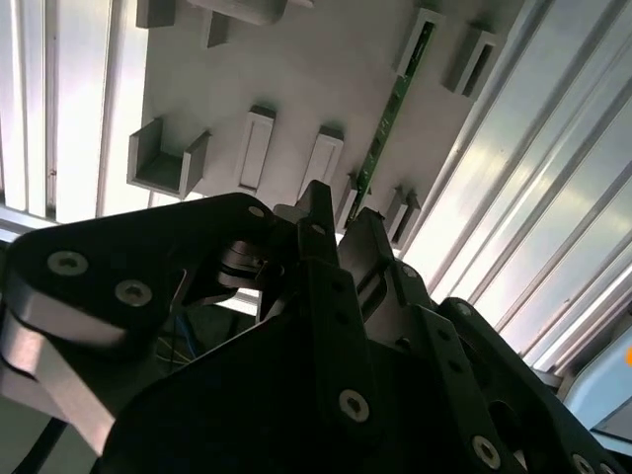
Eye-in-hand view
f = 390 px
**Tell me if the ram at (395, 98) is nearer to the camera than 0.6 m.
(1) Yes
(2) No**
1

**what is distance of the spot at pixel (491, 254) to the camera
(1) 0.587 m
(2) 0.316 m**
2

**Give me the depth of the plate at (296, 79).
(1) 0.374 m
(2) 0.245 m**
2

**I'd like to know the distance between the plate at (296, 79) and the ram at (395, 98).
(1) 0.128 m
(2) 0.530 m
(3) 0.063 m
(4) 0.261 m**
3

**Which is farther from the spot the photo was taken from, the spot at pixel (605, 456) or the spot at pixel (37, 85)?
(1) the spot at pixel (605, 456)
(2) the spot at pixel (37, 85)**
2

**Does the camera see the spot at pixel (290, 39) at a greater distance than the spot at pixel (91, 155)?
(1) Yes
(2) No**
2

